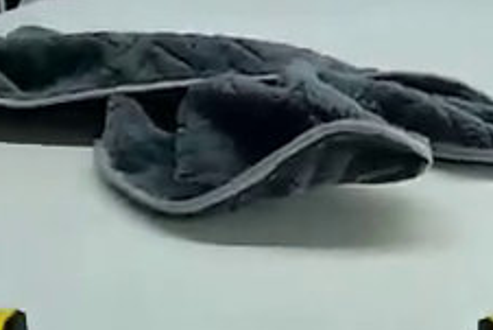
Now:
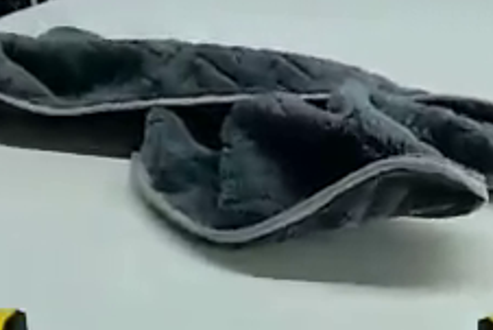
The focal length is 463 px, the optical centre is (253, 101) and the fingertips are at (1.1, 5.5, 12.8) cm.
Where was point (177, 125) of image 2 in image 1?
[136, 110]
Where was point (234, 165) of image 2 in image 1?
[189, 143]
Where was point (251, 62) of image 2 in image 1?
[205, 47]
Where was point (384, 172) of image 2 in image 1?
[327, 136]
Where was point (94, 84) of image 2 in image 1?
[58, 76]
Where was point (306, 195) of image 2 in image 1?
[252, 162]
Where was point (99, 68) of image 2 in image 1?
[61, 61]
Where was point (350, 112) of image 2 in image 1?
[295, 85]
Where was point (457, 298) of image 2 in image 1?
[408, 258]
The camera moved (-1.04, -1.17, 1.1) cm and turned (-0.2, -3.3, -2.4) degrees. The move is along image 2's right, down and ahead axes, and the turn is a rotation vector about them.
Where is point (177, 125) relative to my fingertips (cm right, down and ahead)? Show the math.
Match in image 1: (136, 110)
Lens distortion: small
Without the rotation = (136, 110) rotated by (0.2, 3.3, 2.4) degrees = (164, 104)
Parallax in y = 104 - 125 = -21 px
Pixels from centre = 104 - 101 = 3 px
Depth = (focal length × move down - pixels from centre × move ahead) / parallax = (463 × (-1.17) - 3 × 1.1) / (-21) = (-541.71 - 3.3) / (-21) = -545.01 / (-21) = 26.0 cm
Right of the camera = (x - centre x) × depth / focal length = (177 - 253) × 26.0 / 463 = -4.3 cm
Down from the camera = (y - centre y) × depth / focal length = (125 - 101) × 26.0 / 463 = 1.3 cm
Offset = (right, down, depth) - fingertips = (-4.3, 1.3, 26.0) - (1.1, 5.5, 12.8) = (-5.4, -4.2, 13.2) cm
Between the fingers? no
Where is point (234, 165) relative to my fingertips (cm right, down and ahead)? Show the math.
Match in image 1: (189, 143)
Lens distortion: small
Without the rotation = (189, 143) rotated by (0.2, 3.3, 2.4) degrees = (214, 139)
Parallax in y = 139 - 165 = -26 px
Pixels from centre = 139 - 101 = 38 px
Depth = (focal length × move down - pixels from centre × move ahead) / parallax = (463 × (-1.17) - 38 × 1.1) / (-26) = (-541.71 - 41.8) / (-26) = -583.51 / (-26) = 22.4 cm
Right of the camera = (x - centre x) × depth / focal length = (234 - 253) × 22.4 / 463 = -0.9 cm
Down from the camera = (y - centre y) × depth / focal length = (165 - 101) × 22.4 / 463 = 3.1 cm
Offset = (right, down, depth) - fingertips = (-0.9, 3.1, 22.4) - (1.1, 5.5, 12.8) = (-2.0, -2.4, 9.6) cm
Between the fingers? no
